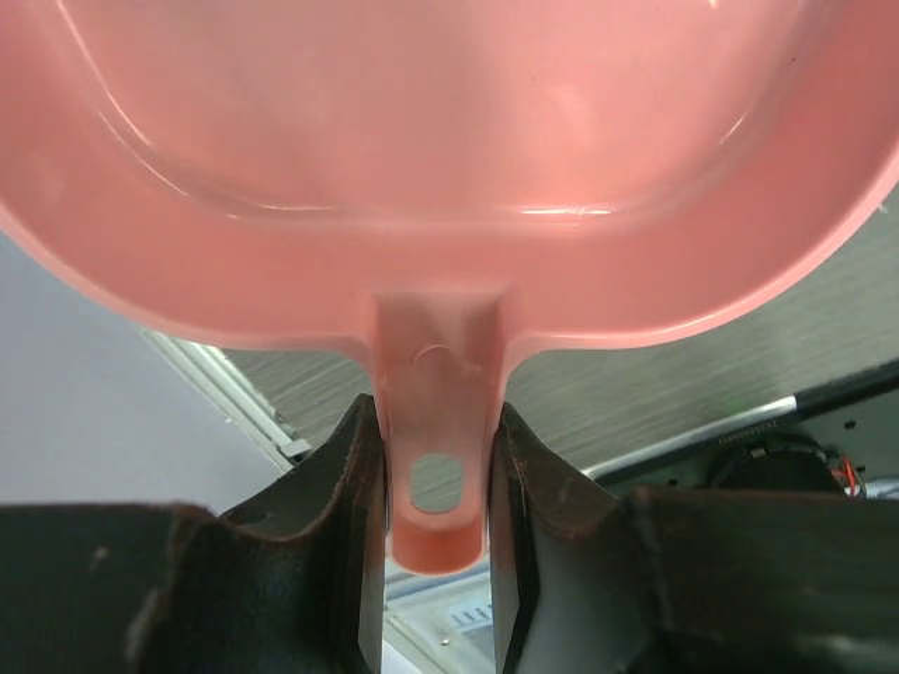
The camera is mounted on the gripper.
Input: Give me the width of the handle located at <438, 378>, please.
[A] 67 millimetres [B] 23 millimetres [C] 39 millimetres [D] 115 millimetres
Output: [B]
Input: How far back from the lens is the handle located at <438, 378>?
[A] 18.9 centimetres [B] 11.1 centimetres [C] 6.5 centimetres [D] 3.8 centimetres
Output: [B]
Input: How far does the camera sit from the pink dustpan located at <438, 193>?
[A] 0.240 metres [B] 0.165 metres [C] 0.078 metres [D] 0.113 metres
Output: [D]
